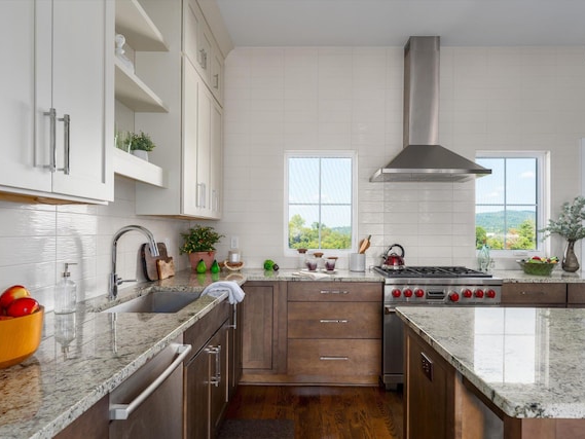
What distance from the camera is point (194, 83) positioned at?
2.72m

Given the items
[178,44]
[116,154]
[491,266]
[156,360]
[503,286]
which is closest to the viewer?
[156,360]

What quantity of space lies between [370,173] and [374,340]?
1.53 metres

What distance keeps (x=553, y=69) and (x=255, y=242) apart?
327 centimetres

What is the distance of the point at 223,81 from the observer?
3.72 metres

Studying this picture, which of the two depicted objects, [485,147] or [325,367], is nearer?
[325,367]

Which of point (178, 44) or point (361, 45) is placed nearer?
point (178, 44)

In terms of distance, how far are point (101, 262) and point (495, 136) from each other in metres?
3.48

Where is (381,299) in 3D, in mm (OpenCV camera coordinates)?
(702, 628, 3077)

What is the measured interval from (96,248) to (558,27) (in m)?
4.00

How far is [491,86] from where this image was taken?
3709mm

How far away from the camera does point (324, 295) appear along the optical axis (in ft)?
10.2

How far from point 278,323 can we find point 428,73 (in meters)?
2.55

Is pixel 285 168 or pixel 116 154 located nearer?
pixel 116 154

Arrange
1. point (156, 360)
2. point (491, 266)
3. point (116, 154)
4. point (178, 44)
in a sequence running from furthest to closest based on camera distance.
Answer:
point (491, 266) → point (178, 44) → point (116, 154) → point (156, 360)

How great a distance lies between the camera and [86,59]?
1427 millimetres

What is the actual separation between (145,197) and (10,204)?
1.06m

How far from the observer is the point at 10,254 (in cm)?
151

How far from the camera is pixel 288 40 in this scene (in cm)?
363

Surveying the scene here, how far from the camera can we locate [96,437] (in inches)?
37.9

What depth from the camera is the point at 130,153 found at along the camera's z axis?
207 centimetres

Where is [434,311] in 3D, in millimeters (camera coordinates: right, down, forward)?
(631, 406, 1740)

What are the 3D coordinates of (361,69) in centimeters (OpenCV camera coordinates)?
(65, -142, 373)
